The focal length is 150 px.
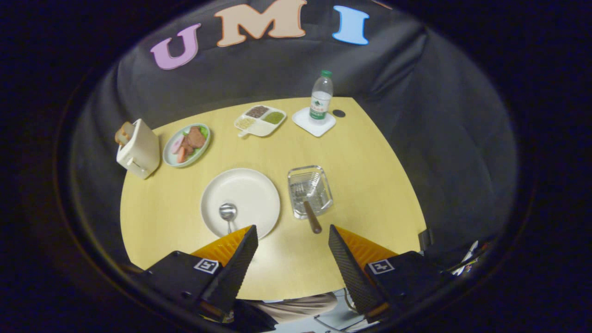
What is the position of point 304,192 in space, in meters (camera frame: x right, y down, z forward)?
(0.013, 0.059, 0.391)

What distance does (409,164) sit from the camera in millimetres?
685

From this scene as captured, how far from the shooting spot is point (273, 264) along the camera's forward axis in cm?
29.4

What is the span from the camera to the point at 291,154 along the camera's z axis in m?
0.47

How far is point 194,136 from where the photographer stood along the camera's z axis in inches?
17.89

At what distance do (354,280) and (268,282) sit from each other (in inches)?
12.59

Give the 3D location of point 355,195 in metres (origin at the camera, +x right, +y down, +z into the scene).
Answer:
(0.157, 0.073, 0.397)

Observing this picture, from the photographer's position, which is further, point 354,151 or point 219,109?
point 219,109

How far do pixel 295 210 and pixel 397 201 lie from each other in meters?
0.32

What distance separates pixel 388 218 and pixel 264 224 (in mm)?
338

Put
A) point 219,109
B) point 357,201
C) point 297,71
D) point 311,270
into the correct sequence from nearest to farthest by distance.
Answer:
1. point 311,270
2. point 357,201
3. point 297,71
4. point 219,109

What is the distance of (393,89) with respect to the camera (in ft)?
2.01

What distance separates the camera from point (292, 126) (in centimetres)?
53.9

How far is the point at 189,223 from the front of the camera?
0.33m

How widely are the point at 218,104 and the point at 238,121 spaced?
0.24 metres

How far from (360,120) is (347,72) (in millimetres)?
282

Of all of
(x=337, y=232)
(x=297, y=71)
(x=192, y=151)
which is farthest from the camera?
(x=297, y=71)

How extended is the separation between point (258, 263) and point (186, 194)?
0.32 metres

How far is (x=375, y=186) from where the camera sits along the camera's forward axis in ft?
1.36

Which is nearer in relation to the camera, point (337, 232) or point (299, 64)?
point (337, 232)

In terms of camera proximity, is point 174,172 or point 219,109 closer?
point 174,172

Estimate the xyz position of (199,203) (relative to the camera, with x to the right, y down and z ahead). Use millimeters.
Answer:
(-287, 102, 362)

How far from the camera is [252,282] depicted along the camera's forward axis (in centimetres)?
26.0
